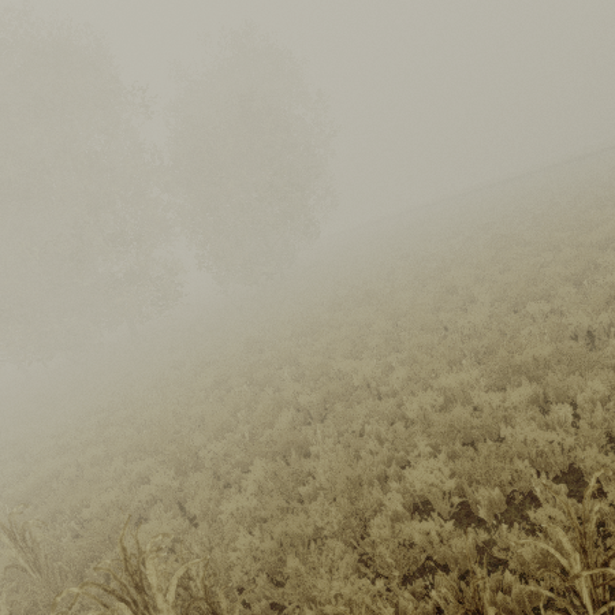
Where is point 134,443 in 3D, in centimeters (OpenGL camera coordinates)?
(-400, -319, -1059)

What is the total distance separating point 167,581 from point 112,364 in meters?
20.5

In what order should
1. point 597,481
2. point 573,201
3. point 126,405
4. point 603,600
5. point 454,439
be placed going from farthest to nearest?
point 573,201 > point 126,405 > point 454,439 > point 597,481 > point 603,600

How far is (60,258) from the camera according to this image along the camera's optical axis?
23920mm

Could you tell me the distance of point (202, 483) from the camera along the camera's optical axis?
726 centimetres

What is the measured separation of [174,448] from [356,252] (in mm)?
23690

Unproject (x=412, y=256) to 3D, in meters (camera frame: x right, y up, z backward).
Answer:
(5.25, 2.53, -21.31)

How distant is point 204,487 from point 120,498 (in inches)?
71.7

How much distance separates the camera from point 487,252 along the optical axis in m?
14.5

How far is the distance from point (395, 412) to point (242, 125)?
21314 millimetres

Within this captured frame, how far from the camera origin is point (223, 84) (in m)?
30.2

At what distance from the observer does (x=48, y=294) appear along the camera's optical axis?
82.6 feet

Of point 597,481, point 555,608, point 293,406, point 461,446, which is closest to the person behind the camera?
point 555,608

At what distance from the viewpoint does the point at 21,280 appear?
2536 centimetres

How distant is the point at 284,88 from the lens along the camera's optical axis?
107ft

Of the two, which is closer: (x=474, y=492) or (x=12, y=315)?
(x=474, y=492)

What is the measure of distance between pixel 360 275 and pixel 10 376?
28.7 meters

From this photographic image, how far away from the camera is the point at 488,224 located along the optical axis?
67.1 ft

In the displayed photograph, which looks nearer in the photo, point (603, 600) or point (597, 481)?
point (603, 600)

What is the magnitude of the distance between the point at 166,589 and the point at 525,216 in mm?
20807

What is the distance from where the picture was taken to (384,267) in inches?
839

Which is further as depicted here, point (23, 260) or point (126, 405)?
point (23, 260)
